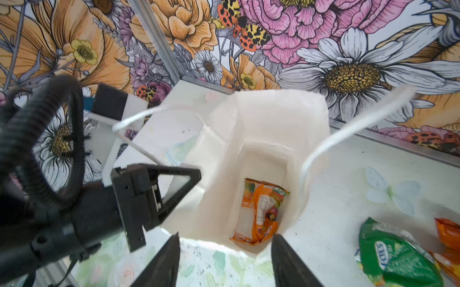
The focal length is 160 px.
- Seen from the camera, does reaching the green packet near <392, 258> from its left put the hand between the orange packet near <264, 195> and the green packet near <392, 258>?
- yes
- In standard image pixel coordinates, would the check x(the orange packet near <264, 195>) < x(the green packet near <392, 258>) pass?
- yes
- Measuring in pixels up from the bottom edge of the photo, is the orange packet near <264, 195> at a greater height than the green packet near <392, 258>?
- yes
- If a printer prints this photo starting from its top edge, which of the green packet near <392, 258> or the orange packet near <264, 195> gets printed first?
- the orange packet
